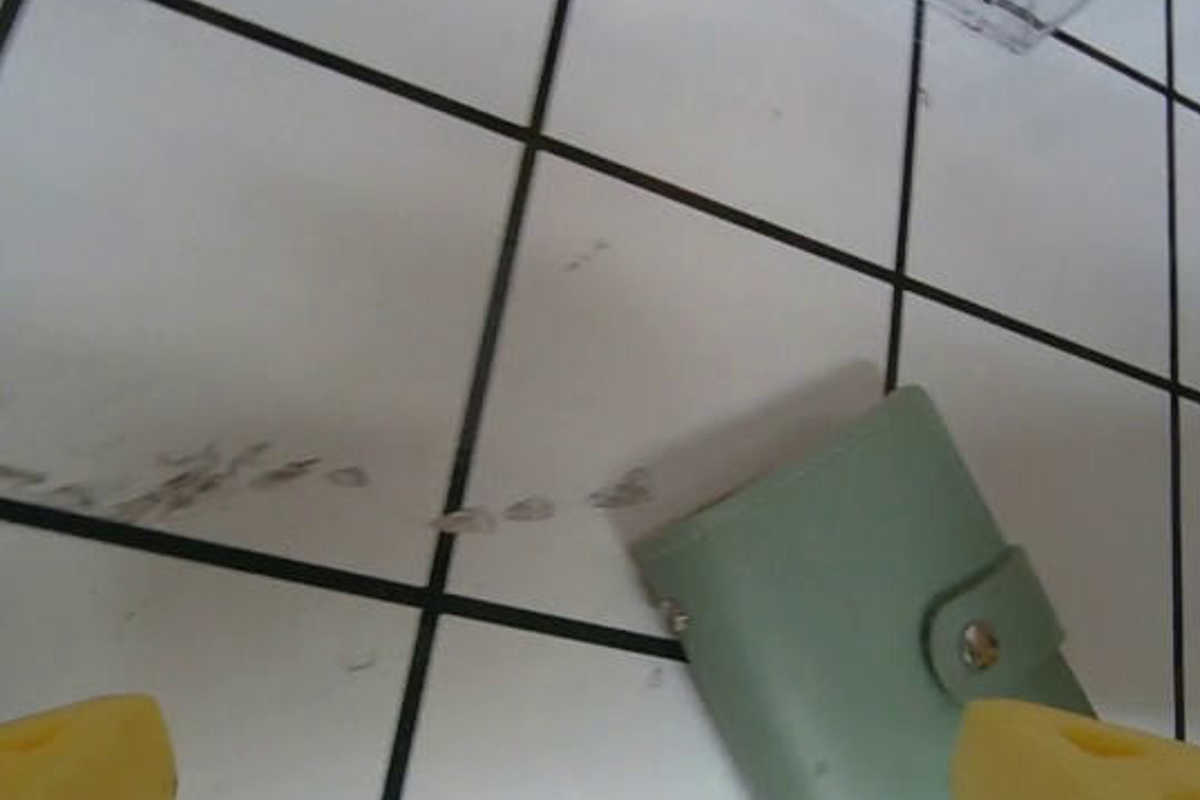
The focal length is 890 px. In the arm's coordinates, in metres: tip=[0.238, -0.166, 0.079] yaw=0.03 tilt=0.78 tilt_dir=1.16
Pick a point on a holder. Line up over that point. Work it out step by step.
Holder: pixel (868, 662)
Going straight down, the gripper lands at: (405, 693)
Gap right in the picture: about 0.086 m
Gap up in the picture: about 0.004 m
Picture right, in the arm's axes = (cos(yaw), sin(yaw)) = (cos(0.03), sin(0.03)) = (1.000, 0.030)
Picture up, in the arm's axes = (-sin(yaw), cos(yaw)) = (-0.030, 1.000)
Move = gap right * picture right + gap up * picture up = 0.086 * (1.000, 0.030) + 0.004 * (-0.030, 1.000) = (0.086, 0.007) m
Goal = tip + move = (0.238, -0.166) + (0.086, 0.007) = (0.324, -0.159) m
Length of the move = sqrt(0.086^2 + 0.007^2) = 0.086 m
Lined up already (within 0.02 m)? 0.086 >= 0.02, so no
